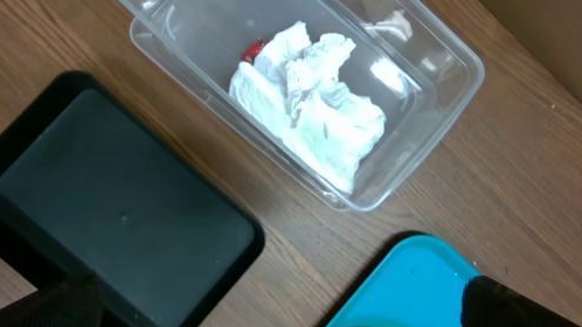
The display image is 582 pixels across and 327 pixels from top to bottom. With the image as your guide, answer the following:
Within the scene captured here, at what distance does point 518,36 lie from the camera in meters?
0.468

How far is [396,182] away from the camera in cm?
33.6

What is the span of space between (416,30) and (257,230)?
26.3 centimetres

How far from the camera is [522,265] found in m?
0.461

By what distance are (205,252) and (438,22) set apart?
32.9 centimetres

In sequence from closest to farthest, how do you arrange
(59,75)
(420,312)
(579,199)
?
(59,75) < (420,312) < (579,199)

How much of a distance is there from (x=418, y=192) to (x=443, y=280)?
0.349 ft

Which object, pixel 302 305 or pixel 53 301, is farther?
pixel 302 305

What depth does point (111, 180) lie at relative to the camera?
0.403 m

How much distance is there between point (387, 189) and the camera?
33.5 cm

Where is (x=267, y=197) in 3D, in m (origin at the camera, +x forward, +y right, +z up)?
(0.427, -0.027, -0.038)

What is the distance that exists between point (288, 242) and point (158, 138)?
0.602 ft

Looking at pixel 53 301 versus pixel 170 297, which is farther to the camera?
pixel 170 297

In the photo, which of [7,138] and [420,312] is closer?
[7,138]

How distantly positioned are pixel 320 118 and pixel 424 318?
26.4cm

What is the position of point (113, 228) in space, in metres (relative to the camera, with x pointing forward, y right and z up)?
(0.402, -0.189, -0.069)

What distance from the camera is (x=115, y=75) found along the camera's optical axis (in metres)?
0.412

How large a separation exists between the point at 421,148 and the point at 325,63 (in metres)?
0.128

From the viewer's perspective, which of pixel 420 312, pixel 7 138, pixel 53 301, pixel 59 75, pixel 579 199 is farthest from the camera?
pixel 579 199

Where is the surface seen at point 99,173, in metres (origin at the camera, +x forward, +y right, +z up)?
(0.402, -0.205, -0.011)

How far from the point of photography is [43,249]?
39.3 cm

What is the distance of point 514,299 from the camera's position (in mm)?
79

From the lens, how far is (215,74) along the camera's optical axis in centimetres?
42.3
